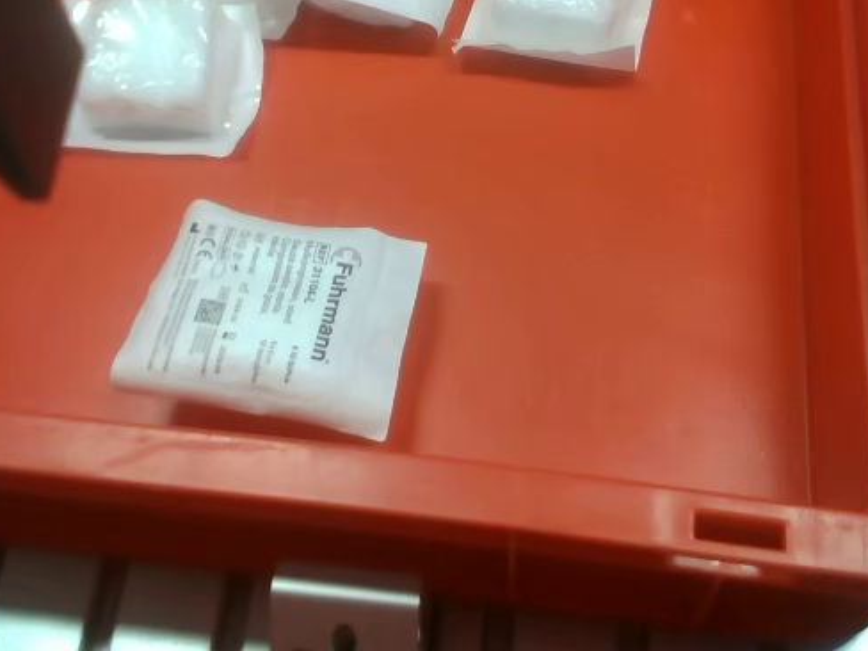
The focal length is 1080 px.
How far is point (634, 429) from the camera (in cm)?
35.3
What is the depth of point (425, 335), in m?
0.373
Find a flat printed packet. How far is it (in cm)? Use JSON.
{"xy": [278, 317], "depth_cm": 34.4}
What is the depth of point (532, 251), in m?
0.389
